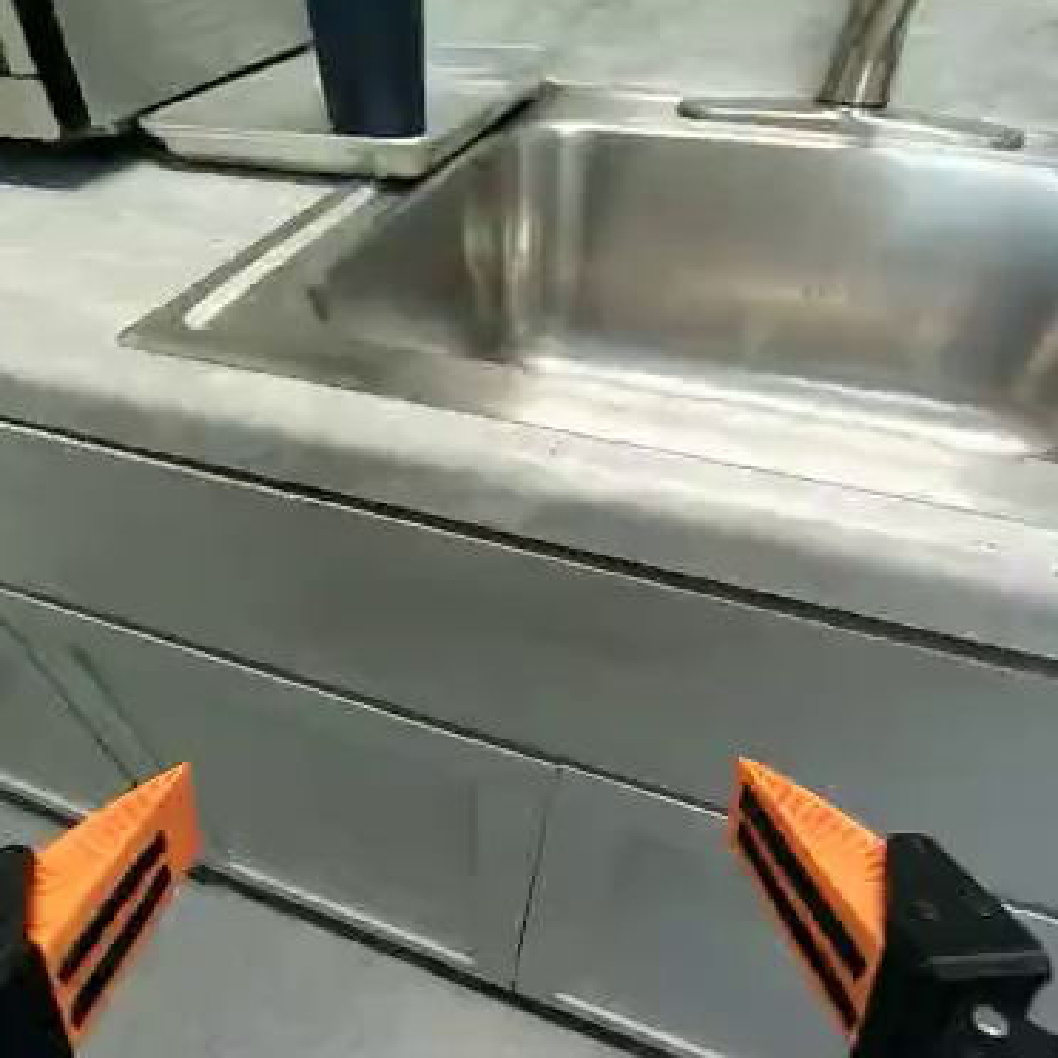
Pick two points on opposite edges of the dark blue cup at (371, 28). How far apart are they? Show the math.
Real span: about 7.2 cm
Endpoints: (313, 30), (421, 28)
Span in pixels = sqrt((421 - 313)^2 + (30 - 28)^2) = 108 px
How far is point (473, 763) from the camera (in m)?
0.442
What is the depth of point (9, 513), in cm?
40.9
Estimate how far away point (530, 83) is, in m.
0.591
